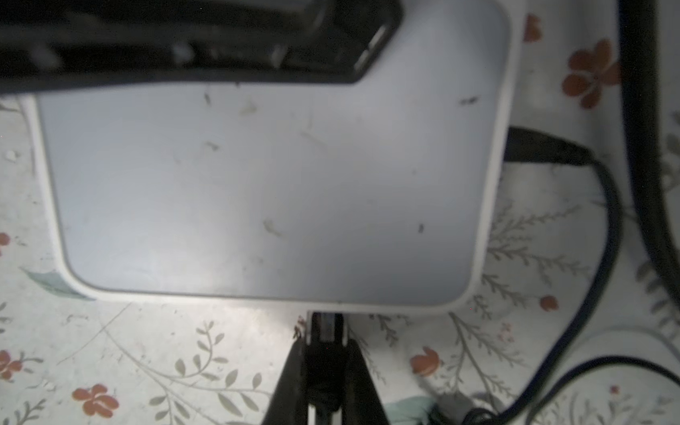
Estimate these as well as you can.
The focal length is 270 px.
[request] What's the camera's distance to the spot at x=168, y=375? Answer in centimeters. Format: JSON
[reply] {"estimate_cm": 10.3}
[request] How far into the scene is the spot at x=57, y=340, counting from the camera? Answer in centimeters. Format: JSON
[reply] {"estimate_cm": 9.7}
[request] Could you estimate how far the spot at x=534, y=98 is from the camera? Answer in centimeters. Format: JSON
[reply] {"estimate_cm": 7.9}
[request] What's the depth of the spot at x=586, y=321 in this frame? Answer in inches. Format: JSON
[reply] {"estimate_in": 4.0}
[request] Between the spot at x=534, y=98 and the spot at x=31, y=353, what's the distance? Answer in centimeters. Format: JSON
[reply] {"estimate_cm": 19.1}
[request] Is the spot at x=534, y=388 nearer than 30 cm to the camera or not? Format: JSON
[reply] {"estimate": true}
